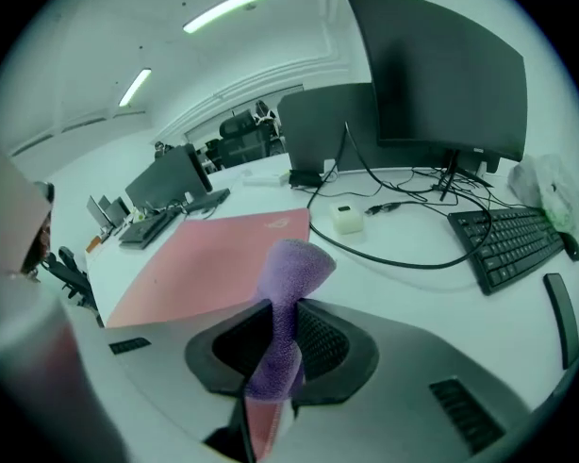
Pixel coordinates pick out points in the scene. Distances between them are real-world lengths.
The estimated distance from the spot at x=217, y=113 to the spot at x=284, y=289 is 4372 millimetres.
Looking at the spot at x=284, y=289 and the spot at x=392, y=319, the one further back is the spot at x=392, y=319.
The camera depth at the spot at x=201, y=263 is 258 millimetres.
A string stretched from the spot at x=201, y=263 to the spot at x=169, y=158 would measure 538 millimetres.
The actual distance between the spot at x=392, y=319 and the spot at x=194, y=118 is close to 4544 millimetres.
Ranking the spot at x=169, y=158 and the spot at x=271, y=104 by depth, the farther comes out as the spot at x=271, y=104.
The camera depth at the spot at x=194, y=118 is 2573 millimetres.
